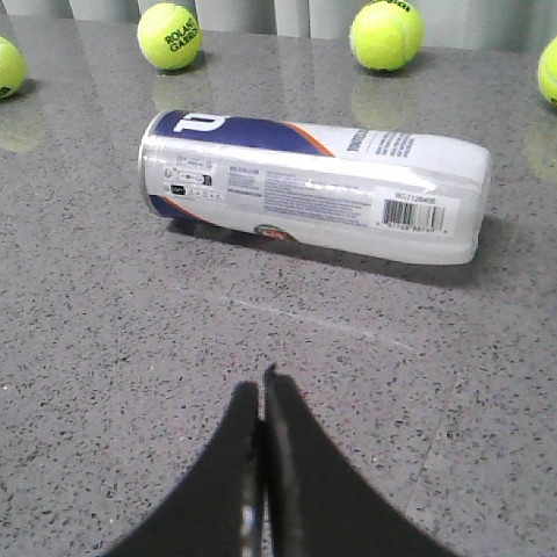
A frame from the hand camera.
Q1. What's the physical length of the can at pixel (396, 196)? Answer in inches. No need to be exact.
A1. 8 inches

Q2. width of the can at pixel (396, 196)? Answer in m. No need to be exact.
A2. 0.07 metres

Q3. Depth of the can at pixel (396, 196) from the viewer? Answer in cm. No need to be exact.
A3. 30 centimetres

